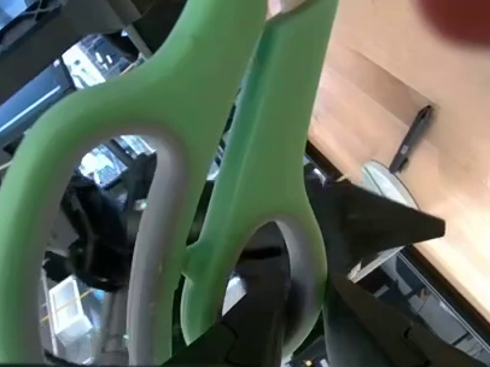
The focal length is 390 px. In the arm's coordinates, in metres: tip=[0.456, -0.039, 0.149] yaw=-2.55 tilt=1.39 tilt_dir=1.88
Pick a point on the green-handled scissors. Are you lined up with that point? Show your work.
Green-handled scissors: at (156, 205)
Spot straight below the gripper: (308, 286)
Offset right in the image ≈ -0.039 m
Offset up in the image ≈ 0.019 m
Image right, in the arm's axes = (cos(yaw), sin(yaw)) = (cos(-2.55), sin(-2.55)) = (-0.830, -0.558)
Image up, in the arm's axes = (-sin(yaw), cos(yaw)) = (0.558, -0.830)
Move = offset right × image right + offset up × image up = -0.039 × (-0.830, -0.558) + 0.019 × (0.558, -0.830) = (0.043, 0.006) m
Goal = tip + move = (0.456, -0.039) + (0.043, 0.006) = (0.499, -0.033) m
Distance to move = √(0.043² + 0.006²) = 0.043 m
Lined up (within 0.02 m)? 0.043 ≥ 0.02, so no
